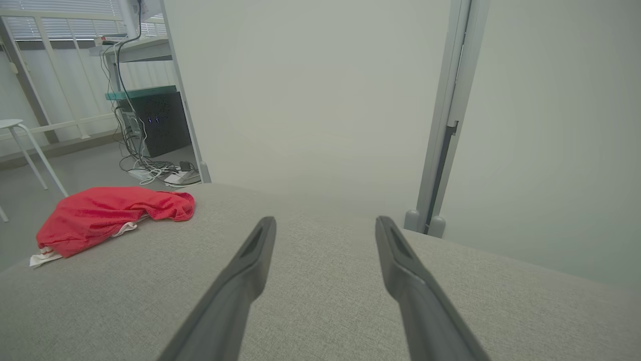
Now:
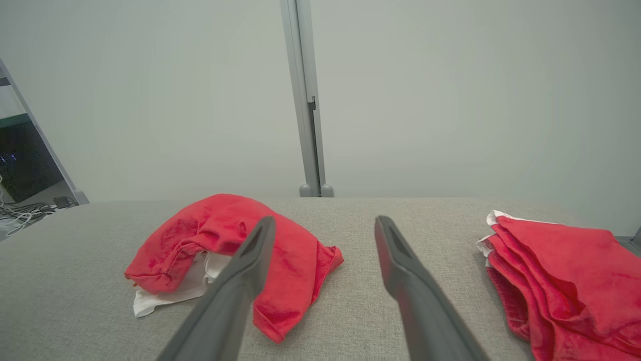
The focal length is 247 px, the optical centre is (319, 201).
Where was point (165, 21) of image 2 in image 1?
[320, 25]
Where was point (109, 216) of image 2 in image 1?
[239, 206]
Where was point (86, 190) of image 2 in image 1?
[210, 165]
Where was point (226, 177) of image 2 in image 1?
[333, 182]
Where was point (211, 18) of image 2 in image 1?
[366, 26]
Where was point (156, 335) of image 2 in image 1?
out of view
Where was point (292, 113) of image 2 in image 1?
[425, 134]
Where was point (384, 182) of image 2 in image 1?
[515, 233]
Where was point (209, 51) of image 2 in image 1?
[355, 58]
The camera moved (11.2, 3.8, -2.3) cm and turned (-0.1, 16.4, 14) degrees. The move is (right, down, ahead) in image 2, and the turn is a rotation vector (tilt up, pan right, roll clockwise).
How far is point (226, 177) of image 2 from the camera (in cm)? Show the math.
In image 1: (333, 182)
Lens distortion: small
Without the rotation = (333, 182) rotated by (0.1, -16.4, -14) degrees = (257, 187)
Shift in x = 257 − 226 = 31 px
Pixels from centre = 257 − 319 = -62 px
Depth = (focal length × move right − pixels from centre × move ahead) / shift = (247 × 11.2 − (-62) × (-2.3)) / 31 = (2766.4 − 142.6) / 31 = 2623.8 / 31 = 84.6 cm
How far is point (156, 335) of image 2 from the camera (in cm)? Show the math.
In image 1: out of view, so can't triangulate
Depth ≈ 23.5 cm
